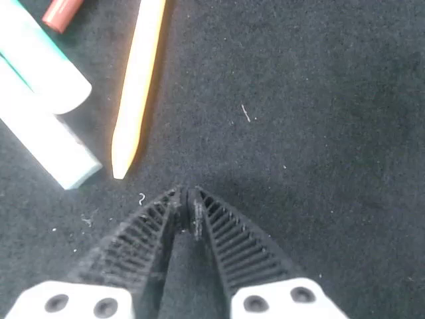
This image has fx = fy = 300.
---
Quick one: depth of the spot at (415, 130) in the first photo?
0.161 m
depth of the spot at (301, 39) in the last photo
0.158 m
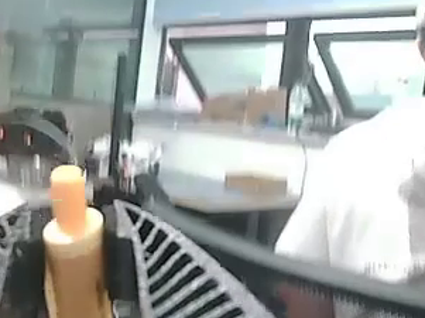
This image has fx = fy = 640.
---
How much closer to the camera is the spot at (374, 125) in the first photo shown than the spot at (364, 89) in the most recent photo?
2.322 m
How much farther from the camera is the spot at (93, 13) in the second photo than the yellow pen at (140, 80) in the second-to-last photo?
2.997 m
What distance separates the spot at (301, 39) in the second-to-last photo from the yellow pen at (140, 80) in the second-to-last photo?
0.086 m
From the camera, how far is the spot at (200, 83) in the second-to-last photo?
0.149 m
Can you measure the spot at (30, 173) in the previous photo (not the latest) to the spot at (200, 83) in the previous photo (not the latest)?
0.089 m
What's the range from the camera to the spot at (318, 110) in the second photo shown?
2.581 m
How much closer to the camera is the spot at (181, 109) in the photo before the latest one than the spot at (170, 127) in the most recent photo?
2.923 m
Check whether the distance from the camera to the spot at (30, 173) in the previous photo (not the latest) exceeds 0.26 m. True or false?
false
